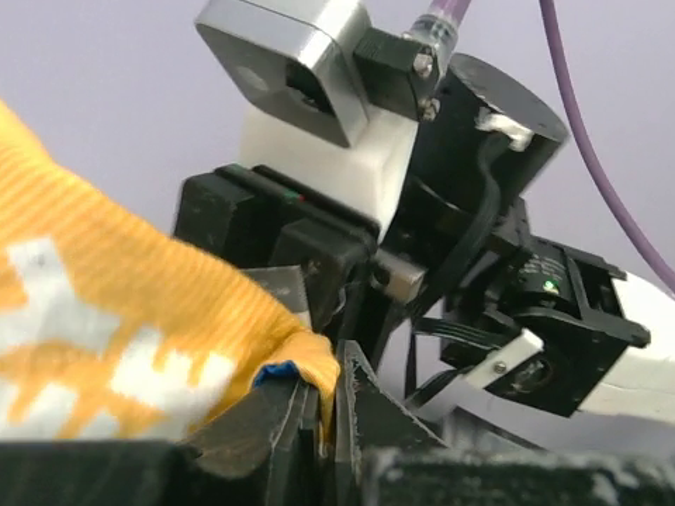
Who is nearer to the camera, the point at (428,211) or the point at (521,70)?
=> The point at (428,211).
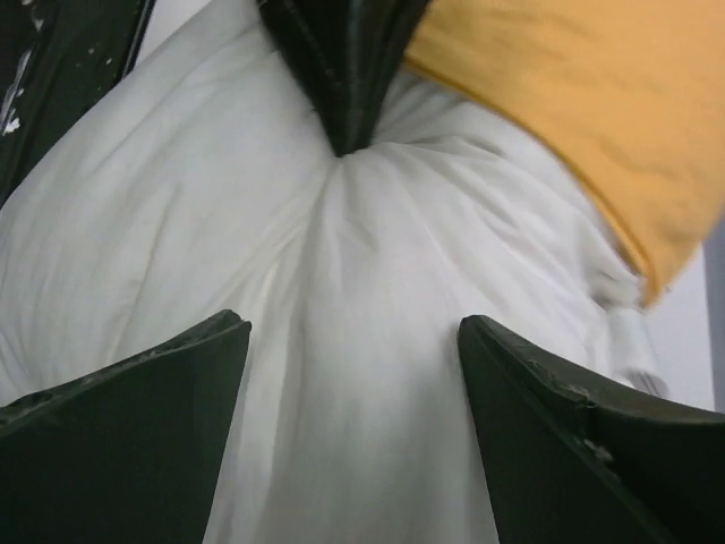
Who is nearer to the camera, the point at (19,118) or the point at (206,432)?
=> The point at (206,432).
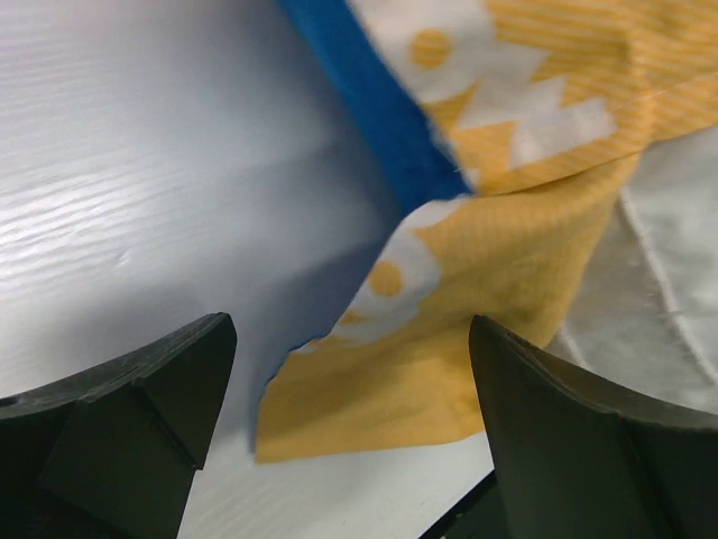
Who is nearer to the camera, the point at (347,281) or the point at (145,280)?
=> The point at (145,280).
